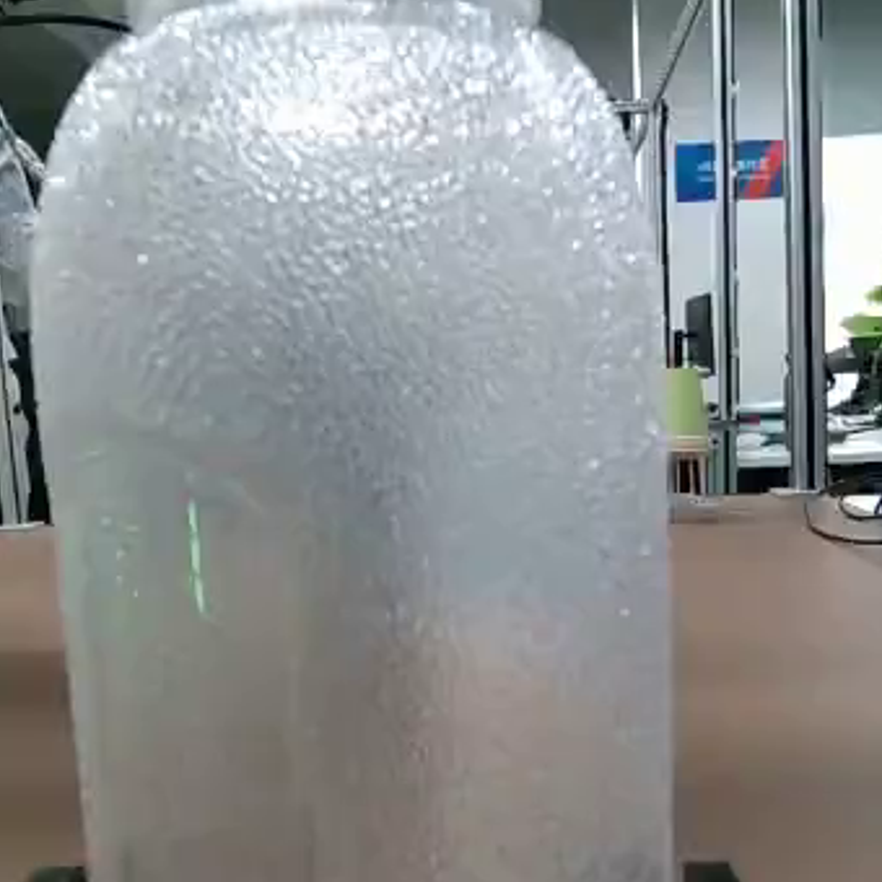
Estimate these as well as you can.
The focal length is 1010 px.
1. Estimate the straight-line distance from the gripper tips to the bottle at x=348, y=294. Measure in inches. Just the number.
3.6
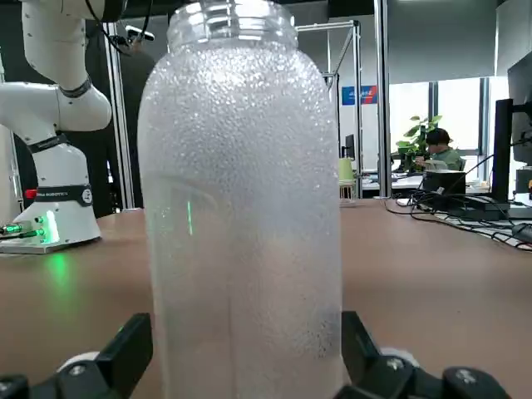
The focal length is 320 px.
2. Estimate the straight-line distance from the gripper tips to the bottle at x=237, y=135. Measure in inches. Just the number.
3.5
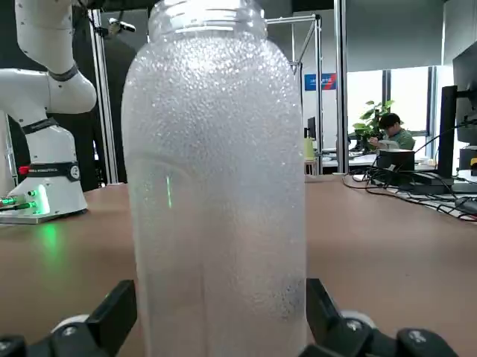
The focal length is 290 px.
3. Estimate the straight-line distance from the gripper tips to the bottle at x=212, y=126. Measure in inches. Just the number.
3.4
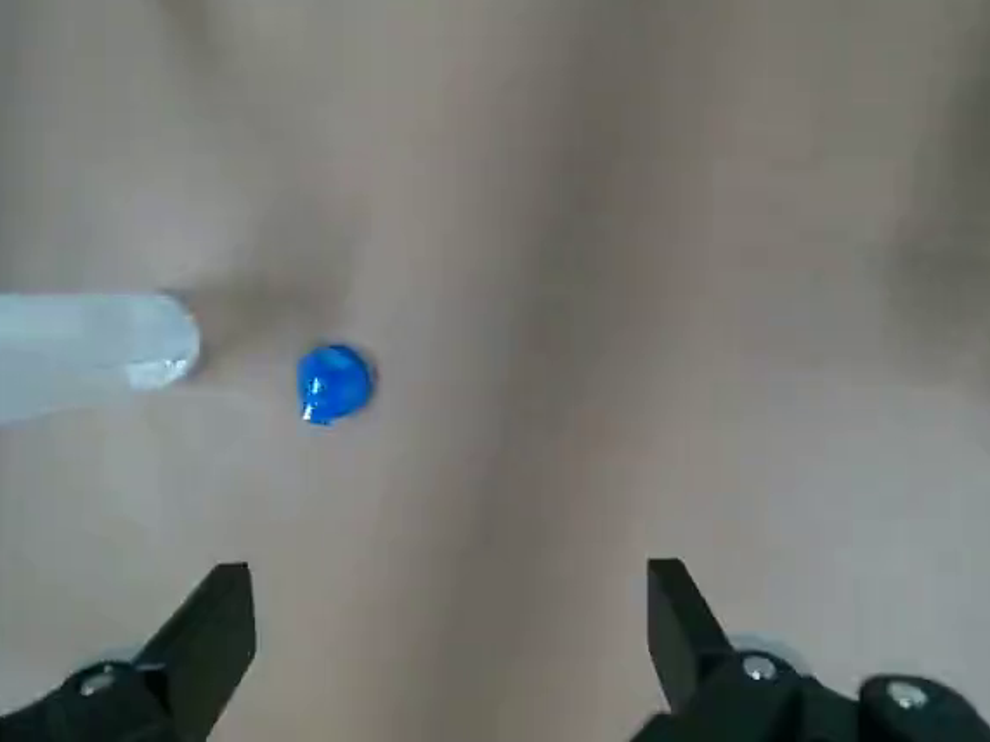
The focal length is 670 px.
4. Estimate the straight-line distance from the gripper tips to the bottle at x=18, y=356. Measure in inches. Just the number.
16.4
